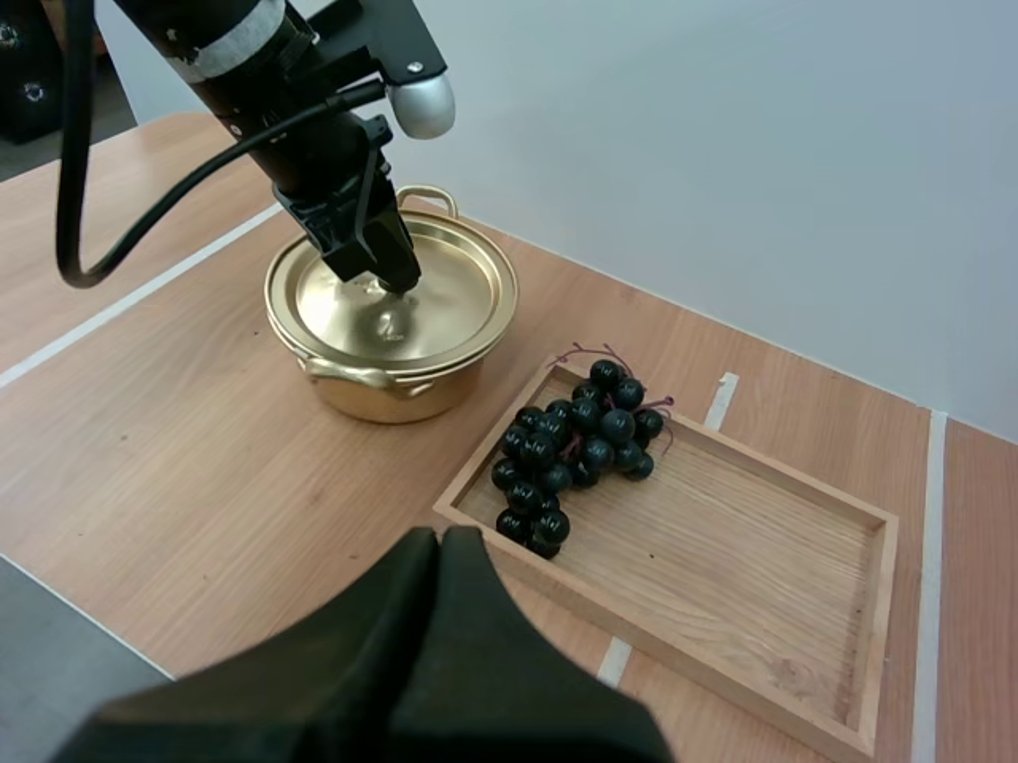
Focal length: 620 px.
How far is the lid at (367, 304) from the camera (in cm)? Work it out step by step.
Real size ~ 16.7 cm
Edges: (279, 330), (510, 264)
Size in pixels = sqrt((510 - 279)**2 + (330 - 264)**2) = 240 px
Depth = focal length * real size / size in pixels = 620 * 16.7 / 240 = 43.1 cm
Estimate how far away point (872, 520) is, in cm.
40.3
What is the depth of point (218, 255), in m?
0.538
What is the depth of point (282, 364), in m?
0.462
